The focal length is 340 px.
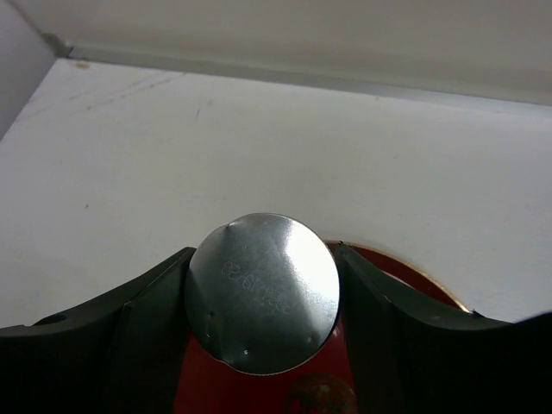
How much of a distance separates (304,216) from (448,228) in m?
0.145

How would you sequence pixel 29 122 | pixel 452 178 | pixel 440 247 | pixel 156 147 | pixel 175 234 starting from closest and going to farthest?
pixel 440 247
pixel 452 178
pixel 175 234
pixel 156 147
pixel 29 122

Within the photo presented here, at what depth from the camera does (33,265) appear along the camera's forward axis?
15.72 inches

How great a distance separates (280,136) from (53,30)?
16.90 inches

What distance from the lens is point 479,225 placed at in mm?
331

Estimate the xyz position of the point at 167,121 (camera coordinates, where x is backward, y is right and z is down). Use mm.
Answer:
(-456, -148, -120)

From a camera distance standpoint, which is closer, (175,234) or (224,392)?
(224,392)

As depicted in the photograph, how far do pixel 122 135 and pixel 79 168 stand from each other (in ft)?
0.233

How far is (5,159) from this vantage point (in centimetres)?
48.2

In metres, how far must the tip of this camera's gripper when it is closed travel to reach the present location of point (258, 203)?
0.234

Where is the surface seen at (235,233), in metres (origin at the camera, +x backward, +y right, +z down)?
(-0.127, -0.016, 0.009)

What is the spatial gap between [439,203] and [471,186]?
0.038 meters

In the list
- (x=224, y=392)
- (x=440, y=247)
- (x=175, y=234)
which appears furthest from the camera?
(x=175, y=234)

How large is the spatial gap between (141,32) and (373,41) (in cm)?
32.1

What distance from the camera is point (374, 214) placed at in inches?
13.92

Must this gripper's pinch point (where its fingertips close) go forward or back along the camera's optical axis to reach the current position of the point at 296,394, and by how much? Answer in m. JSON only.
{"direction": "forward", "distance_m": 0.147}

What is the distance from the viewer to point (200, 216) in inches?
15.26

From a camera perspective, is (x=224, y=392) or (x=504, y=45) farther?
(x=504, y=45)

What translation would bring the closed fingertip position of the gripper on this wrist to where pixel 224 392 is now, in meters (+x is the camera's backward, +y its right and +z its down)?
(-0.158, -0.043, 0.147)

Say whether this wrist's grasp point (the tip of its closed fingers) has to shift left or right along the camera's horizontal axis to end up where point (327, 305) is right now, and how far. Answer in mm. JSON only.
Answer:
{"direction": "right", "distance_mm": 22}

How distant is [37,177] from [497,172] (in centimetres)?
56.6

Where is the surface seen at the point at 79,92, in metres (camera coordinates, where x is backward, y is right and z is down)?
(-0.512, -0.302, -0.179)

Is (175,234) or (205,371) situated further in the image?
(175,234)

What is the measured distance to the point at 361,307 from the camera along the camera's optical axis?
10.2cm

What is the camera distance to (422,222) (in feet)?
1.122

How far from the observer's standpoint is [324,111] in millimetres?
418

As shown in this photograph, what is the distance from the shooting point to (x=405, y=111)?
15.67 inches
